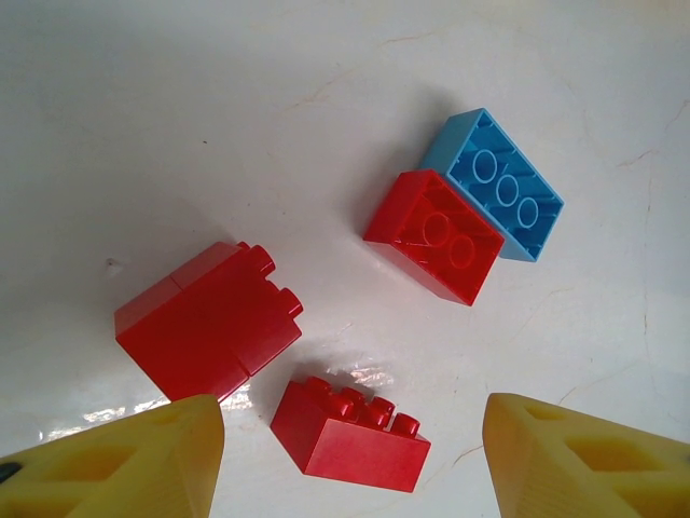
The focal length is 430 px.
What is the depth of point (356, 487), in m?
0.179
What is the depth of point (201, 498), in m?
0.083
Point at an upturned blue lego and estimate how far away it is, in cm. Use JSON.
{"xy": [493, 183], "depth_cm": 17.0}
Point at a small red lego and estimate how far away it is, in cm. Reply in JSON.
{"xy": [350, 435], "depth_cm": 13.6}
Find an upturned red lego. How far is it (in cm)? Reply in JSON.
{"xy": [433, 233], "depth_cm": 15.8}
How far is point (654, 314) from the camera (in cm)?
28.4
